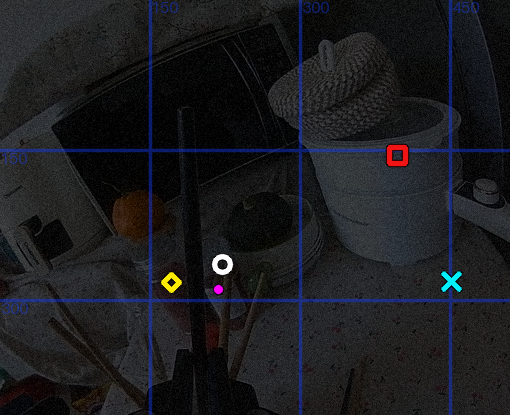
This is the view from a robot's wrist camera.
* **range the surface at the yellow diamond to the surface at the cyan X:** 36.3 cm.
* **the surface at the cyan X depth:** 33.5 cm.
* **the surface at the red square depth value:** 30.6 cm.
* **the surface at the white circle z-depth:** 34.8 cm.
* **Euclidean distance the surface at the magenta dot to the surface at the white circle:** 3.2 cm.
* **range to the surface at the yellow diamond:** 35.9 cm.
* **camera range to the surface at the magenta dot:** 35.3 cm.
